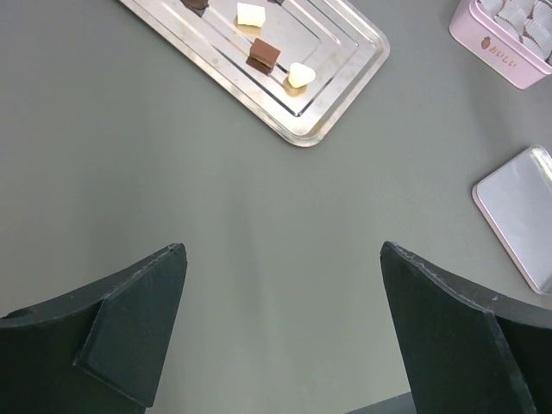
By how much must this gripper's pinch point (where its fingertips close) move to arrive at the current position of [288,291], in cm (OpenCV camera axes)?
(0.8, 7.2, 22.0)

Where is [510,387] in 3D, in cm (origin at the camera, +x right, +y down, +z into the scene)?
(4.4, 3.4, 6.3)

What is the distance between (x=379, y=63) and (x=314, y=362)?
415 mm

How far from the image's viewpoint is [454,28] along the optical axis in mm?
571

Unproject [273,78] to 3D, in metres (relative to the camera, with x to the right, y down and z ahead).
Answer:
(-0.009, -0.167, 0.437)

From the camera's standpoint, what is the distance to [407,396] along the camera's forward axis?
15.06 inches

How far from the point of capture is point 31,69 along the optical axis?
348 mm

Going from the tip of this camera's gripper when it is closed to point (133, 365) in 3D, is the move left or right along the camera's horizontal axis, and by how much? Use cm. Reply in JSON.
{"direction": "left", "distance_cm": 4.5}

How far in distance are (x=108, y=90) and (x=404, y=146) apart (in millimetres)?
384

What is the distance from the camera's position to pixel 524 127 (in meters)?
0.570

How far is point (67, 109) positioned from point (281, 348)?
33.6cm

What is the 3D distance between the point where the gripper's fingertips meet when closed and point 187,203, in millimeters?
235

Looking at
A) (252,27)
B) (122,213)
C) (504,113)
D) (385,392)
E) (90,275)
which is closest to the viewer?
(90,275)

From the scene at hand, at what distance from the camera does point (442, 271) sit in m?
0.105

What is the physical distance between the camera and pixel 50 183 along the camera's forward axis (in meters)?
0.325

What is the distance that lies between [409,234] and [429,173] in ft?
0.330

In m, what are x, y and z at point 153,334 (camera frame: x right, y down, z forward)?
(-0.044, 0.043, 0.115)

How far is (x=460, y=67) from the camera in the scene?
1.835 feet

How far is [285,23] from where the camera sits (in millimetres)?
469

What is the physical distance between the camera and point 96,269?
0.318m

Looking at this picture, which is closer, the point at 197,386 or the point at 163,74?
the point at 197,386

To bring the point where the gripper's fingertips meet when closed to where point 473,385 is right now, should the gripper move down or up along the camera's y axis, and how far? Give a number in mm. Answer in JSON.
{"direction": "down", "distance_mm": 21}

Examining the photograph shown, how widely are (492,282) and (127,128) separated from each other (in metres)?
0.506

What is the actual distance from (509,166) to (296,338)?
0.431m

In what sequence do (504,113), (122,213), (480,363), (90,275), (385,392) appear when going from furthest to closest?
(504,113) > (385,392) > (122,213) > (90,275) > (480,363)

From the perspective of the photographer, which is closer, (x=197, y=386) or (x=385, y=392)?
(x=197, y=386)

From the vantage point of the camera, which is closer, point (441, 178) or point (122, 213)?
point (122, 213)
